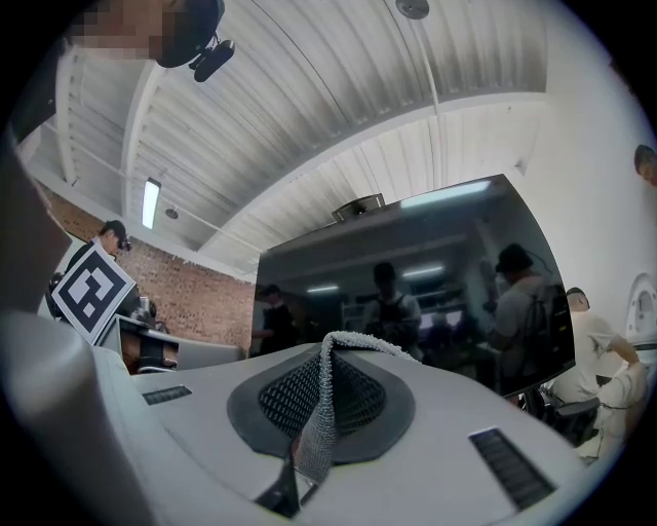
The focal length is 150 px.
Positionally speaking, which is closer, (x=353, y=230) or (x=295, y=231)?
(x=353, y=230)

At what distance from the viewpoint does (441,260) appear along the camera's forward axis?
45.1 cm

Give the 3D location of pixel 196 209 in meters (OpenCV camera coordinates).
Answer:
(-2.162, -0.829, 2.001)

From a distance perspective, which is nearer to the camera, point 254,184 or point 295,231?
point 254,184

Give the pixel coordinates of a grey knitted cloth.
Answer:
(325, 395)

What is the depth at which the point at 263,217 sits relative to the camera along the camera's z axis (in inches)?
94.63

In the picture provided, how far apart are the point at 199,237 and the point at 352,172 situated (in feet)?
10.187

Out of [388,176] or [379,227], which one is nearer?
[379,227]

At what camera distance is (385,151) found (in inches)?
60.52

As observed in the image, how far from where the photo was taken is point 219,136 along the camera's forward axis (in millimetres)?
1192

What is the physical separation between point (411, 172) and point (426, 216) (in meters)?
1.745

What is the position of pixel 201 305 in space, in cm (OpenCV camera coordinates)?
(-269.1, 96.9, 265.6)

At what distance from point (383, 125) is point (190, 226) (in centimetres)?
336.8

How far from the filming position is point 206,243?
8.675 ft

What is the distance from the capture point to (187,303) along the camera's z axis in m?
2.403

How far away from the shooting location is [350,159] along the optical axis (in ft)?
5.410

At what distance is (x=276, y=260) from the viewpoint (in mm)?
861

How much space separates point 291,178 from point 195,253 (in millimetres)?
2825
